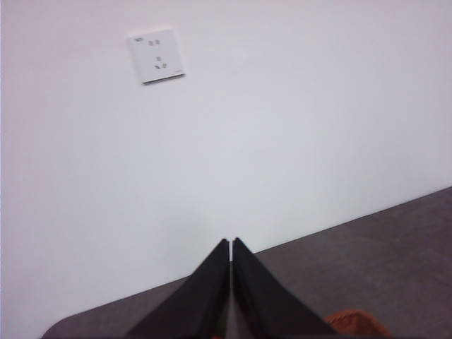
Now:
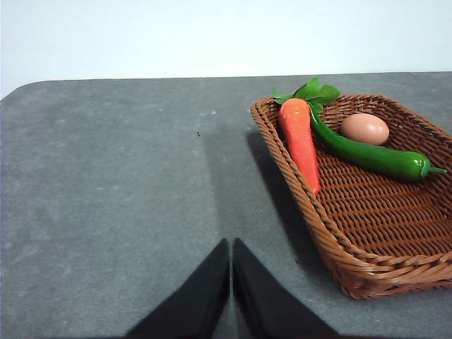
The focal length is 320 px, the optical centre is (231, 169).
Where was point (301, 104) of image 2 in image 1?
out of view
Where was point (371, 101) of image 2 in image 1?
[351, 318]
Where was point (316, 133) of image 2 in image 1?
out of view
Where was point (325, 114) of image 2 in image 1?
out of view
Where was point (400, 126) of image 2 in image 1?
out of view
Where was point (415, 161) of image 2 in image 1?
out of view
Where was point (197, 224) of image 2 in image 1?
out of view
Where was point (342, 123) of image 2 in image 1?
out of view
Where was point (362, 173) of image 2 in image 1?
out of view
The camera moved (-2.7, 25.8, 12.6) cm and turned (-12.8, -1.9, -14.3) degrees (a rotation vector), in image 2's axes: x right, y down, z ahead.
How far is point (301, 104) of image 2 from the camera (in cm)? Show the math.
Match in image 1: out of view, so can't triangulate
Estimated depth ≈ 39.1 cm
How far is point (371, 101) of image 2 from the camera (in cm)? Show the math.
Match in image 1: (351, 318)
Lens distortion: small
With the camera's turn undone = (351, 318) rotated by (12.8, 1.9, 14.3) degrees = (323, 263)
Shift in y = 263 - 101 = 162 px
Pixels from centre = 263 - 169 = 94 px
Depth = (focal length · move down - pixels from centre · move ahead) / shift = (320 · 25.8 - 94 · 12.6) / 162 = (8256 - 1184.4) / 162 = 7071.6 / 162 = 43.7 cm
